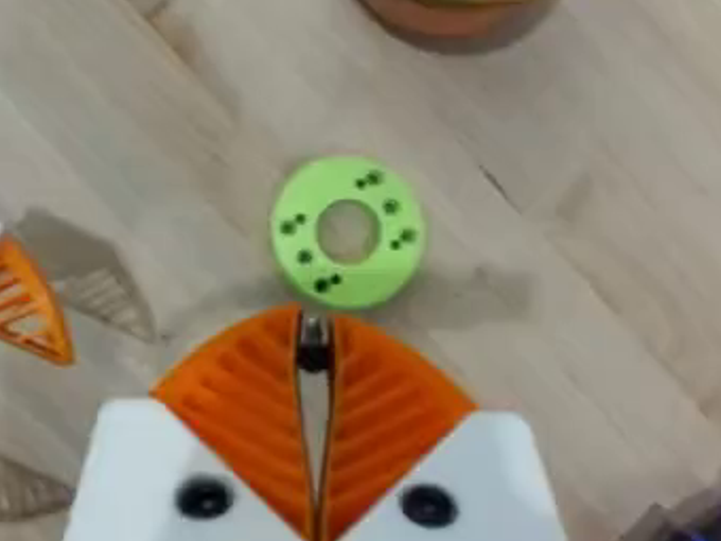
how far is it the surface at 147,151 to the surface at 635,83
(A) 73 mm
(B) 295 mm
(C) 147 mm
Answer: B
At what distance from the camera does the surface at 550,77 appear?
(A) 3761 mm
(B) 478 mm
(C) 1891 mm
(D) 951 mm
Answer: B
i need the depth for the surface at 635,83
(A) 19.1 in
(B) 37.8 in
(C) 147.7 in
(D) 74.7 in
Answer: A
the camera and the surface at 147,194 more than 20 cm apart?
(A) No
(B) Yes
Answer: B
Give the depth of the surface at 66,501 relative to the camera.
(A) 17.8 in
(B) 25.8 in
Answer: A
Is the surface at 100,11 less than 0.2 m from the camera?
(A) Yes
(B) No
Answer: B
